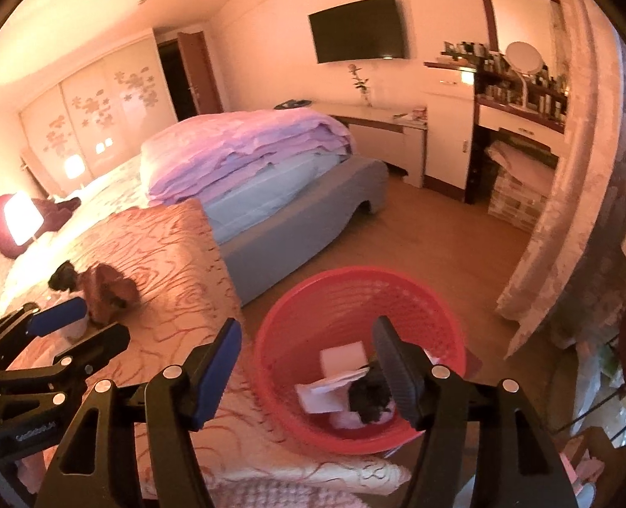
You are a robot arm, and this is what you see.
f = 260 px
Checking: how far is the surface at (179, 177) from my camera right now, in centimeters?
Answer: approx. 74.3 centimeters
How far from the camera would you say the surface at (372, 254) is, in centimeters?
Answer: approx. 110.8 centimeters
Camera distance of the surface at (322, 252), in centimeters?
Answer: approx. 115.3 centimeters
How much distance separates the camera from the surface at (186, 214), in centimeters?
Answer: approx. 38.1 centimeters
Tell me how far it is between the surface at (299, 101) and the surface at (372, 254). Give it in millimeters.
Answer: approx. 1993 millimeters
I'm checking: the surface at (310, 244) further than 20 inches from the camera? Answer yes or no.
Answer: yes
